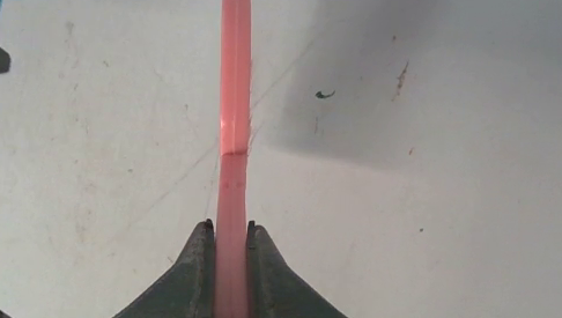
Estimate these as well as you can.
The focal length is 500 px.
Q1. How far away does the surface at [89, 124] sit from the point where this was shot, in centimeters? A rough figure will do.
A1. 40 centimeters.

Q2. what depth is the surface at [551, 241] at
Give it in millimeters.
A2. 257 millimeters.

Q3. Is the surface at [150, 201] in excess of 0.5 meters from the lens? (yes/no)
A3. No.

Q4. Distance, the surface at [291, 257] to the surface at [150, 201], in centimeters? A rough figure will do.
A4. 12 centimeters.

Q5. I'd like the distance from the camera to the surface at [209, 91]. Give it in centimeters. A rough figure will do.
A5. 35 centimeters.

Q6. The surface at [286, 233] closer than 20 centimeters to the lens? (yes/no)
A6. No.

